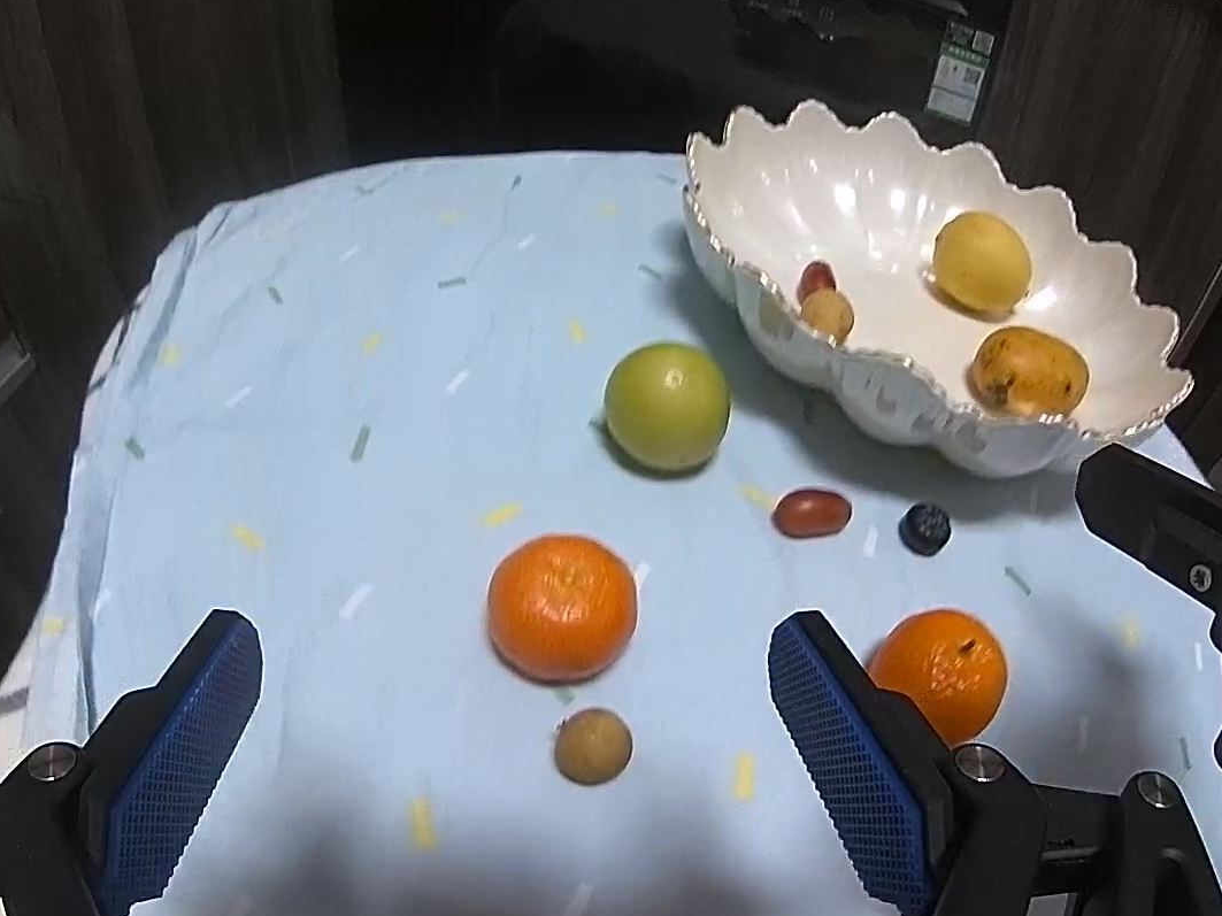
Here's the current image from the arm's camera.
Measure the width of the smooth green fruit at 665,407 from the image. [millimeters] Somewhere near 47 mm.
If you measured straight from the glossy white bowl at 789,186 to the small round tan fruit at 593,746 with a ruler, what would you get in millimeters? Roughly 334 mm.
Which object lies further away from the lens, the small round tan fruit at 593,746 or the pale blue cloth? the pale blue cloth
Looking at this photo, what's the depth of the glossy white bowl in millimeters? It's roughly 379 mm from the lens.
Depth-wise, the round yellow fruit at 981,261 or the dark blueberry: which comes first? Closer: the dark blueberry
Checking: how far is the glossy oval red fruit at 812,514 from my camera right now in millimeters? Maybe 246 mm.
